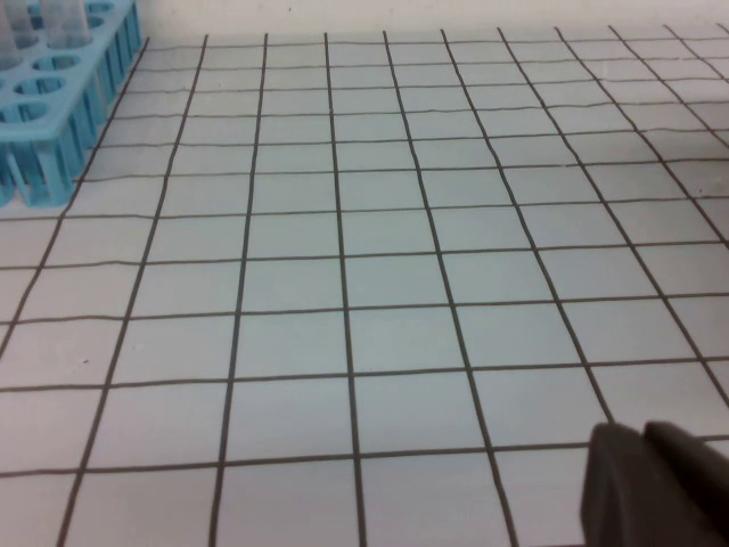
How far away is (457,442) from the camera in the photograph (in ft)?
0.849

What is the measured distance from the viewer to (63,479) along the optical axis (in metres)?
0.241

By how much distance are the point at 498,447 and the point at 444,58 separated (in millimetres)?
357

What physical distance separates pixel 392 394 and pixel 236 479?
69mm

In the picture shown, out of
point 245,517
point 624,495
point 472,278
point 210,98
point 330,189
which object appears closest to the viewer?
point 624,495

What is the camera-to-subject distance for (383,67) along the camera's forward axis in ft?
1.681

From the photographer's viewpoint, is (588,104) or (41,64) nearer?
(41,64)

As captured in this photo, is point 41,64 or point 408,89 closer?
point 41,64

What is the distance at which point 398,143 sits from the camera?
1.410 feet

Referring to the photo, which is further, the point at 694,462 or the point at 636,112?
the point at 636,112

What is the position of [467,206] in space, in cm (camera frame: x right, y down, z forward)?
(6.2, -4.1, 37.9)

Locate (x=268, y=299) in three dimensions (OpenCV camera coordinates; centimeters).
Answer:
(-4.0, 0.8, 31.5)

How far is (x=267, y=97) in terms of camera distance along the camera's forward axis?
0.470 meters

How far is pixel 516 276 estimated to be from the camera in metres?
0.335

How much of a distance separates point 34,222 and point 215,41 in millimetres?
250

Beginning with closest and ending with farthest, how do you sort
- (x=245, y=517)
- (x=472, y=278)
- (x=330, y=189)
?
(x=245, y=517)
(x=472, y=278)
(x=330, y=189)

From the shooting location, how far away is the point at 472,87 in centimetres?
49.3

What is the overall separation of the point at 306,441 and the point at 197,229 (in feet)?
0.473

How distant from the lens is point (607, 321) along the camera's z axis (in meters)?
0.312

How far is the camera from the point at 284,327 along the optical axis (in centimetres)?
30.2

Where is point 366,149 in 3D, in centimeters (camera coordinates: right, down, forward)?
(0.7, -8.1, 42.2)

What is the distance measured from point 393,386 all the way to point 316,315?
0.053 metres
